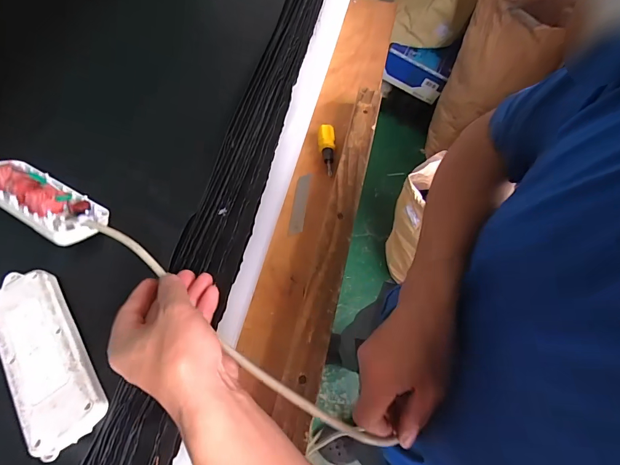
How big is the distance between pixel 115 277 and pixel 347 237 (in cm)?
25.3

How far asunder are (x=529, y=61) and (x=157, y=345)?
5.318 ft

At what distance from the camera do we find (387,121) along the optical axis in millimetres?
2010

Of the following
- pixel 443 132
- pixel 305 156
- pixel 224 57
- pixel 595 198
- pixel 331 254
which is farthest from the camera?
pixel 443 132

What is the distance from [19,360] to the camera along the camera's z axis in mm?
299

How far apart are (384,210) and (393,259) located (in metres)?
0.35

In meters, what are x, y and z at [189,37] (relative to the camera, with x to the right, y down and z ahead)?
(-0.261, -0.419, 0.736)

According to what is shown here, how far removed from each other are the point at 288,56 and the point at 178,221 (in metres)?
0.34

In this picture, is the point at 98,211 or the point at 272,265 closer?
the point at 98,211

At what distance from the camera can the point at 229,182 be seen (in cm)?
42.8

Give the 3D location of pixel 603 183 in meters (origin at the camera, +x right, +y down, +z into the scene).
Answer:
(0.171, -0.029, 0.211)

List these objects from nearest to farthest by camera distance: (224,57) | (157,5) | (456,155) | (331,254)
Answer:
1. (456,155)
2. (331,254)
3. (157,5)
4. (224,57)

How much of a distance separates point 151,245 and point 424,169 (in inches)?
37.22

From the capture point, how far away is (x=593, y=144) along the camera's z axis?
232mm

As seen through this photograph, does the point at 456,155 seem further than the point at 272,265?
No

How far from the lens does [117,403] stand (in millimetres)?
307

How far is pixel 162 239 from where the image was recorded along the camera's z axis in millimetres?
358

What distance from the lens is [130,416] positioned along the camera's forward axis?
310mm

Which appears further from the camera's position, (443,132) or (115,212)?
(443,132)

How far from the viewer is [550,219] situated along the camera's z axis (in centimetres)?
23.9

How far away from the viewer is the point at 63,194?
1.217 ft

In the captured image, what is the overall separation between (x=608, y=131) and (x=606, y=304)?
0.11 m

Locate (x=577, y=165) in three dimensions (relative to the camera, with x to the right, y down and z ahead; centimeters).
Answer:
(17.5, -4.4, 23.6)
